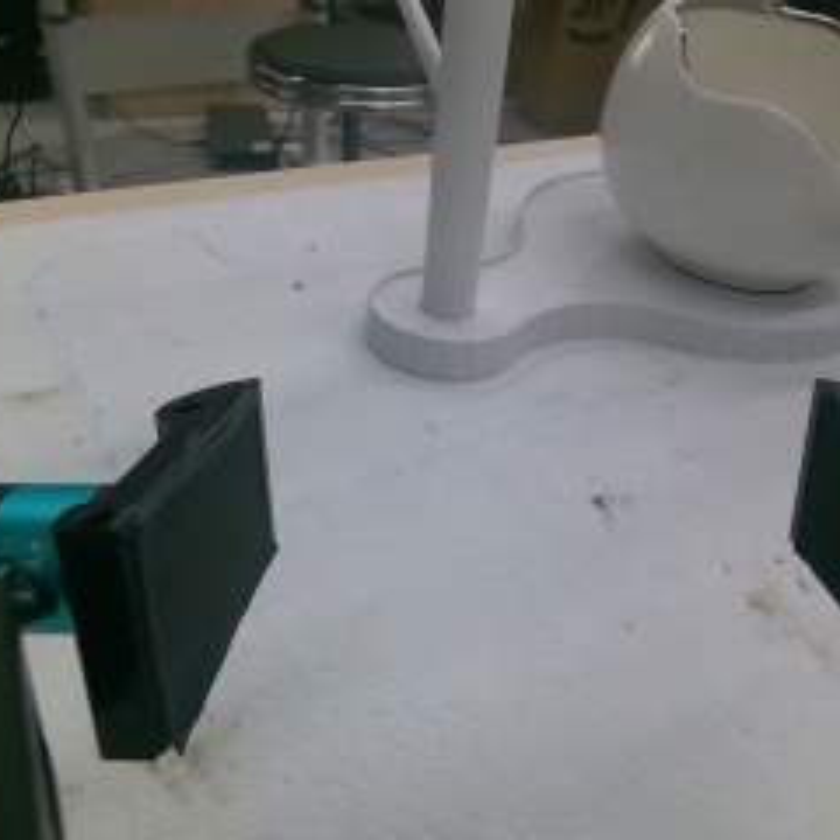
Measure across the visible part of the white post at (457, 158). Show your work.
Actual size: about 1.8 cm
Edge pixels: (437, 156), (492, 162)
Size in the image = sqrt((492 - 437)^2 + (162 - 156)^2) = 55 px
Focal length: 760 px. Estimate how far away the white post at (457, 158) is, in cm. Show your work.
Distance = focal length * actual size / size in the image = 760 * 1.8 / 55 = 24.9 cm
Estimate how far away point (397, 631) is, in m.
0.181
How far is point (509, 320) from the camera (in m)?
0.277
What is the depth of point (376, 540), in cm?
20.3
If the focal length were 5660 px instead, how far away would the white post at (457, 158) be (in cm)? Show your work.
Distance = focal length * actual size / size in the image = 5660 * 1.8 / 55 = 185.2 cm
